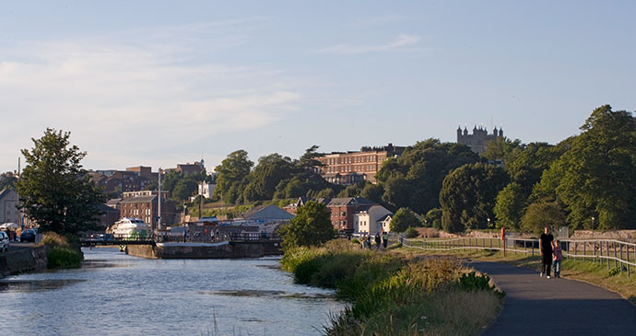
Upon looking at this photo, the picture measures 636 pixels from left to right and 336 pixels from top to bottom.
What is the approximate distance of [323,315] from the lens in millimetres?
35594

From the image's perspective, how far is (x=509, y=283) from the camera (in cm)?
3497

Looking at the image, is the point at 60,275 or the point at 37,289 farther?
the point at 60,275

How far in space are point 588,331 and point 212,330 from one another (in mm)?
14780

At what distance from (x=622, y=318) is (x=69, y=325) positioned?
19.7 meters

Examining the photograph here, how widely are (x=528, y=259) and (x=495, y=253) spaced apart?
1037 cm

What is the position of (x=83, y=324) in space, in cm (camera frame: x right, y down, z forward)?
(-862, 576, 3359)

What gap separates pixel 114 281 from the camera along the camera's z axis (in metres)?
59.2

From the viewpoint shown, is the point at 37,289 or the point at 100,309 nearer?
the point at 100,309

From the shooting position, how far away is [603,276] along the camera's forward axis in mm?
34562

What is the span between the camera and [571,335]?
20094 mm

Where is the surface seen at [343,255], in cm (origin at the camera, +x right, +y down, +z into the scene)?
(155, 537, 5606)

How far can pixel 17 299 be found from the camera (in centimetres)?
4216

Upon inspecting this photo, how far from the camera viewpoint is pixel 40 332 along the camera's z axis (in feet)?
102

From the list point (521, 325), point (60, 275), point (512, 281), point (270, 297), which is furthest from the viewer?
point (60, 275)

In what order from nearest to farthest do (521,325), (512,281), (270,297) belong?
(521,325), (512,281), (270,297)

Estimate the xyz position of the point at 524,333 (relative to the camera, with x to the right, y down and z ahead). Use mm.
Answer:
(4670, 3745, 20641)

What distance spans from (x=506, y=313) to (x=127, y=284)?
116 feet

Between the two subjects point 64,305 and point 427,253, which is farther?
point 427,253

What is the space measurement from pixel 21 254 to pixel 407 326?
49706mm

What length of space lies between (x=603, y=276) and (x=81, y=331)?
63.1 feet

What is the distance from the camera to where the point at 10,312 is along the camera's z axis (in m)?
36.9

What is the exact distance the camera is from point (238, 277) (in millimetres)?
64875
